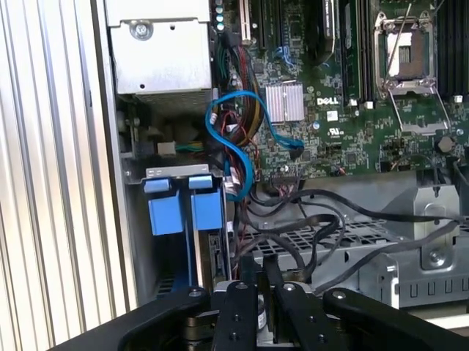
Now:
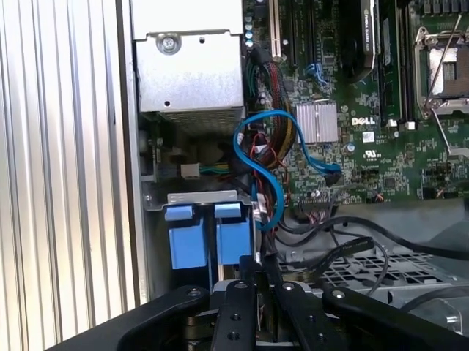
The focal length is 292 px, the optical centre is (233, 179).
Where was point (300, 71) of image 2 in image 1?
[269, 53]
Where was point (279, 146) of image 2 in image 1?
[249, 125]
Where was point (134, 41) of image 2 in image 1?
[109, 27]
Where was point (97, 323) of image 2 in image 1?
[83, 295]
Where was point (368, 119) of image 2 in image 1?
[332, 99]
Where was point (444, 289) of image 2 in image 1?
[389, 246]
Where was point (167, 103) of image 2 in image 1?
[142, 86]
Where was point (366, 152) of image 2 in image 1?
[330, 130]
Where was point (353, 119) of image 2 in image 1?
[318, 99]
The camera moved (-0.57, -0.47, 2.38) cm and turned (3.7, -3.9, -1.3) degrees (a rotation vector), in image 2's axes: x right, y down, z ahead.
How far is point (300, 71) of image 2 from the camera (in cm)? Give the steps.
In image 1: (269, 53)
Lens distortion: small
Corrected for the turn = (269, 53) rotated by (-3.7, 3.9, 1.3) degrees = (291, 75)
Shift in x = 291 - 300 = -9 px, too small to triangulate
Depth by eye ≈ 31.8 cm
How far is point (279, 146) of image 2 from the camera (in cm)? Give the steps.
In image 1: (249, 125)
Lens distortion: small
Corrected for the turn = (249, 125) rotated by (-3.7, 3.9, 1.3) degrees = (270, 145)
Shift in x = 270 - 279 = -9 px, too small to triangulate
Depth by eye ≈ 26.3 cm
